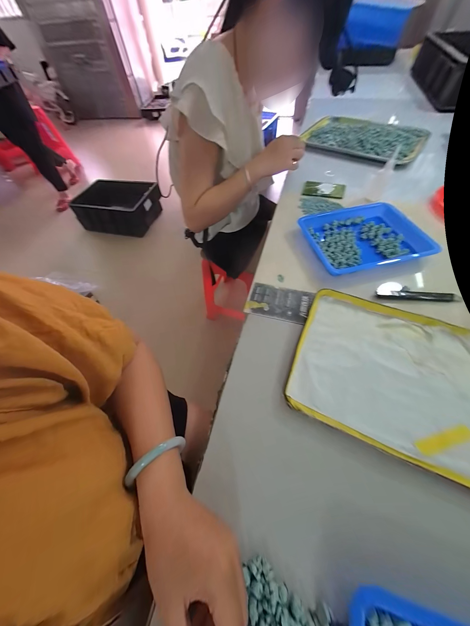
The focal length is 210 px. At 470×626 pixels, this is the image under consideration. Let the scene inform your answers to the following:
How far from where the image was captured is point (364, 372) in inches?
10.87

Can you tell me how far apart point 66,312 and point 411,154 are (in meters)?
0.89

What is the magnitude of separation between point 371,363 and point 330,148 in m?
0.69

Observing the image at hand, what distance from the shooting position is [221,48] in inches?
16.54

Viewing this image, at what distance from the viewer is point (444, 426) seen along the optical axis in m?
0.24

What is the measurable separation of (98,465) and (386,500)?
0.941ft

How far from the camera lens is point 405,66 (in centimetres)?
111.8

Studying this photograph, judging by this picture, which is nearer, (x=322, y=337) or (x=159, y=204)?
(x=322, y=337)

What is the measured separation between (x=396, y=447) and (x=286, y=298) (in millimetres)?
237

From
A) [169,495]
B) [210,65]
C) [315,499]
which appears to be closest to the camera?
[169,495]

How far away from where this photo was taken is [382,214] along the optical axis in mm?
448

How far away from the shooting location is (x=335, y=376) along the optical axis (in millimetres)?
279

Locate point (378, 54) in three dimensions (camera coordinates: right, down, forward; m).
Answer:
(0.793, -1.427, 1.135)

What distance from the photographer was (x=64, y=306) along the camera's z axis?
0.635 feet

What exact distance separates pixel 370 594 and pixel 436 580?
0.06m

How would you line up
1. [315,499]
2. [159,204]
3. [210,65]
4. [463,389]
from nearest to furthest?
[315,499] < [463,389] < [210,65] < [159,204]

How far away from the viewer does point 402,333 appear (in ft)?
0.99

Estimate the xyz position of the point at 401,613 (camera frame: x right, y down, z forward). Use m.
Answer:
(0.130, 0.235, 0.161)

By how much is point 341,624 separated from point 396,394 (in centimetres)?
21.8

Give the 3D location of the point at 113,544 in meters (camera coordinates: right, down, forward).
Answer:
(-0.102, 0.195, 0.173)

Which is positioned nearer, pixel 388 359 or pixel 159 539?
pixel 159 539

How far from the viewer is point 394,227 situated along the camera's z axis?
422 mm

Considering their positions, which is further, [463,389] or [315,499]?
[463,389]
